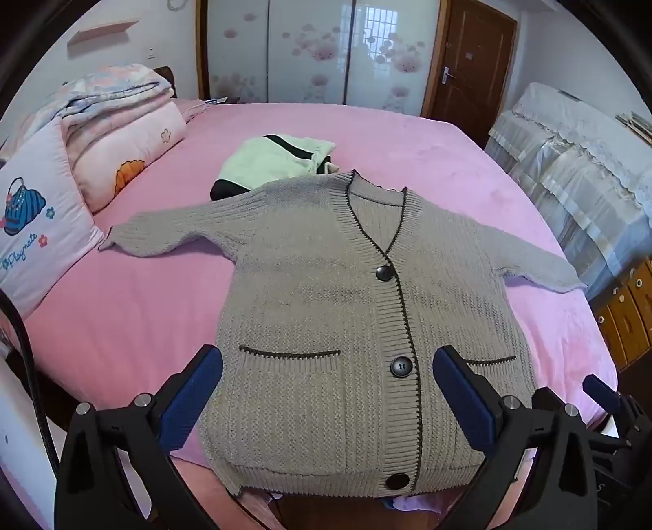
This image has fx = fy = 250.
<question>In the actual world, the point at x=124, y=289 is how far from the point at x=365, y=229? Measure in cm.</question>
<answer>48.0 centimeters.</answer>
<question>So how far away from us is the point at x=220, y=473 in this picture? Measure in cm.</question>
<answer>20.8 centimeters.</answer>
<question>How far back from the point at x=124, y=289 is the point at x=463, y=95 along the optical axis? Measure in cm.</question>
<answer>155.0 centimeters.</answer>
<question>What's the depth to the point at x=365, y=229? Measure in cm.</question>
<answer>47.4 centimeters.</answer>
<question>Where along the depth axis is the point at x=255, y=118, counting from the camera? Measure in cm.</question>
<answer>104.4 centimeters.</answer>
<question>Less than 52 centimeters between the lens and the point at x=239, y=409? (Y/N)</question>
<answer>Y.</answer>
<question>What's the depth of the point at x=362, y=483 in this frame? Measure in cm.</question>
<answer>22.3 centimeters.</answer>
